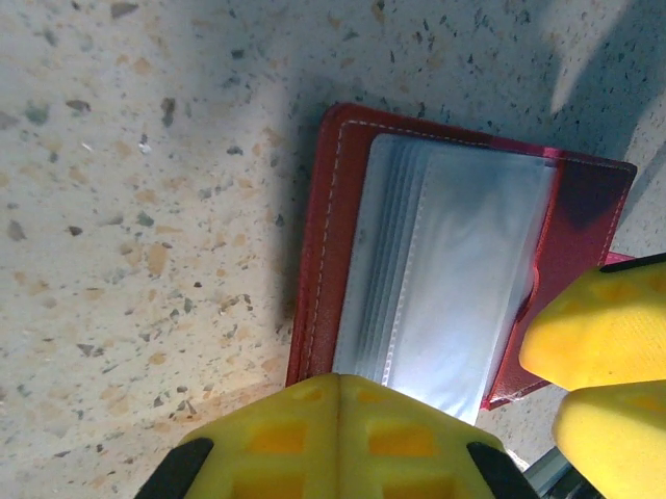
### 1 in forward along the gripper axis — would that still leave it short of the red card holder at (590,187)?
Yes.

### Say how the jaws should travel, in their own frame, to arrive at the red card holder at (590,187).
Right by 9.4 cm; up by 2.5 cm; forward by 8.0 cm.

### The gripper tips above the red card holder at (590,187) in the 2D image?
No.

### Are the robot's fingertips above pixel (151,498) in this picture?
Yes.

